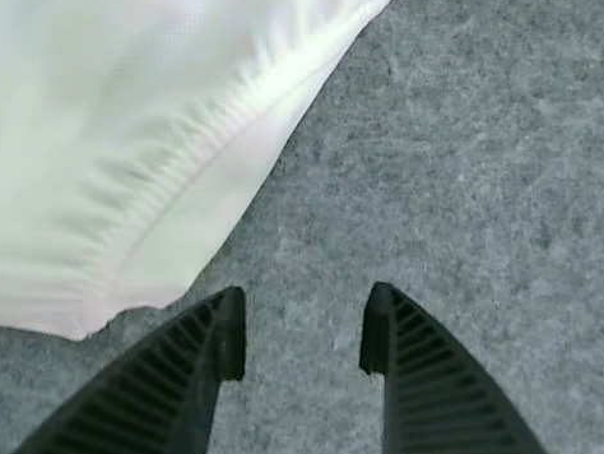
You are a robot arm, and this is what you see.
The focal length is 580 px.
Behind the point at [135, 393], at a greater camera distance, sits the point at [138, 8], by 71 millimetres.
A straight line from the point at [50, 344] to the point at [570, 248] would be 174 millimetres long.
Measured from the camera, the point at [50, 344] is 192 millimetres away.
The image puts the point at [548, 130] at a depth of 194 millimetres.
Judging by eye, the point at [256, 309] is 192 millimetres from the camera.
The point at [461, 205] is at a depth of 193 millimetres.
From the viewpoint of this photo, the point at [570, 248] is 195 millimetres away.
